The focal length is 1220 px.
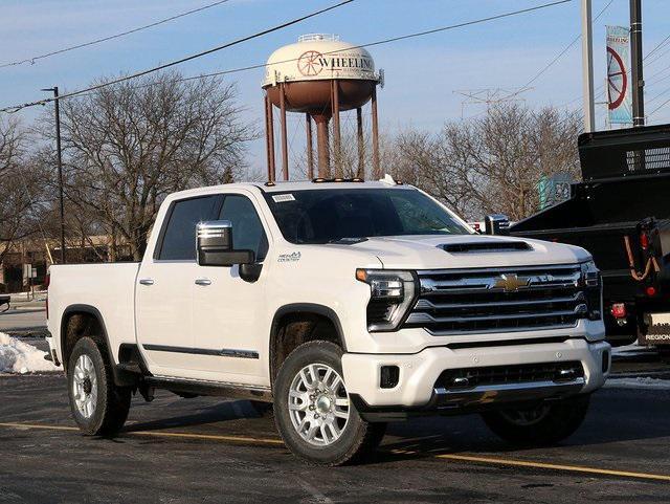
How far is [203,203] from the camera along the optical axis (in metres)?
9.52

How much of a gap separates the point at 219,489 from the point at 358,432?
0.94 meters

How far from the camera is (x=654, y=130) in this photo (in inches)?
621

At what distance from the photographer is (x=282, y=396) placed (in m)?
8.01

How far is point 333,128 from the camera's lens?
56.6 meters

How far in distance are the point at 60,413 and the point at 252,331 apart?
4190 mm

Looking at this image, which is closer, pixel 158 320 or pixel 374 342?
pixel 374 342

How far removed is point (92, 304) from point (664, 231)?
257 inches

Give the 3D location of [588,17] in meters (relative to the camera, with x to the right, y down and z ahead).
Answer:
(4.82, -4.45, 23.16)

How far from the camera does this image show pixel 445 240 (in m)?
8.02

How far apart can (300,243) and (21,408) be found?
525cm

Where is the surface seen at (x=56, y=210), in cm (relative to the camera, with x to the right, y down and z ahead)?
(-1595, -239, 6975)

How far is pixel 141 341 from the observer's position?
9656 mm

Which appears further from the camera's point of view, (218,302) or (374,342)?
(218,302)

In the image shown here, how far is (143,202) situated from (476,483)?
55780mm

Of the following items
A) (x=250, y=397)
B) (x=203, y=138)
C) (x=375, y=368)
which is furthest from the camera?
(x=203, y=138)

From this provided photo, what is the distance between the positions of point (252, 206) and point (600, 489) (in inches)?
134

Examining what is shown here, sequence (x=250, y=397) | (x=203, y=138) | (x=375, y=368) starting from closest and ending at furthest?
(x=375, y=368) < (x=250, y=397) < (x=203, y=138)

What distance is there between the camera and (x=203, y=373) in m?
9.05

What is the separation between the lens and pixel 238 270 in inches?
339

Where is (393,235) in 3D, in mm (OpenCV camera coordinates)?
(424, -122, 8906)

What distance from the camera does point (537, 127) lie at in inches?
2295
